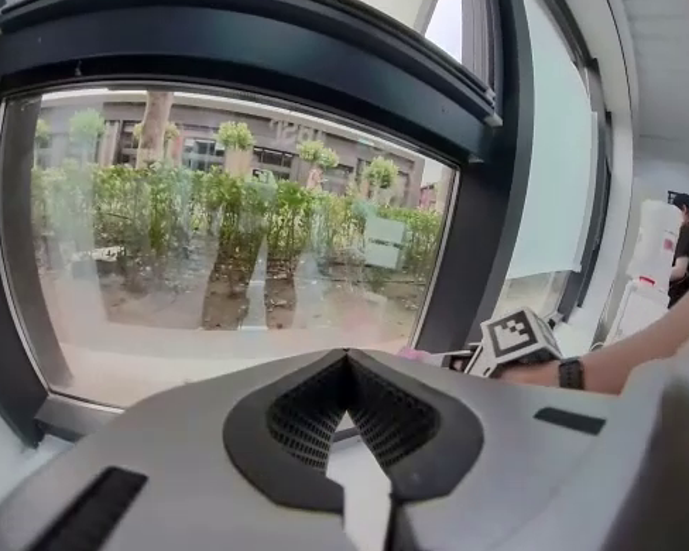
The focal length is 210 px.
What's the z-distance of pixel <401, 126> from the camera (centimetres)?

26.3 centimeters.

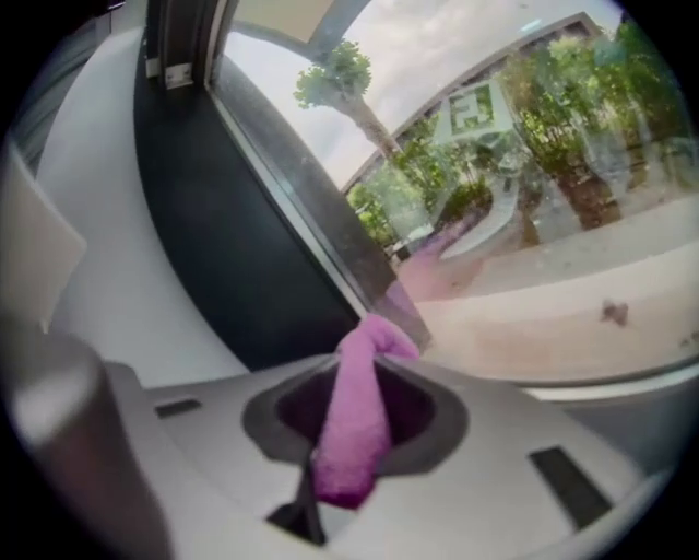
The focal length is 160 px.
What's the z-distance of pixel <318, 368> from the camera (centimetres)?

8.3 centimeters.

